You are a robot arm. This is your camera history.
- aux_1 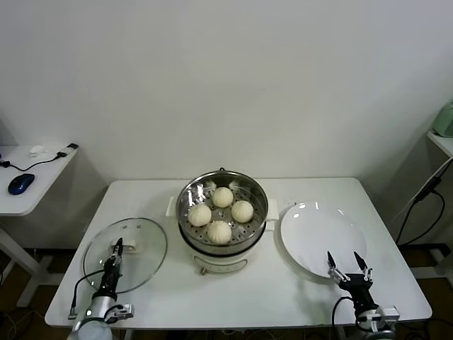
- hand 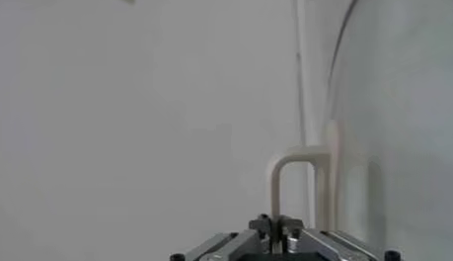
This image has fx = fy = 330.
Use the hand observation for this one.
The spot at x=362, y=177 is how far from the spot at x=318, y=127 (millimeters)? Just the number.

188

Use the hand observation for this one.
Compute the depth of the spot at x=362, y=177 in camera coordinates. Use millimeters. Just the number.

247

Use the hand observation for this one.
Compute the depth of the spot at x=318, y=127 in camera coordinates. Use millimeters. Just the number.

429

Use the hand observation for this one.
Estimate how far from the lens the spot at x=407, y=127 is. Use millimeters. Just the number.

168

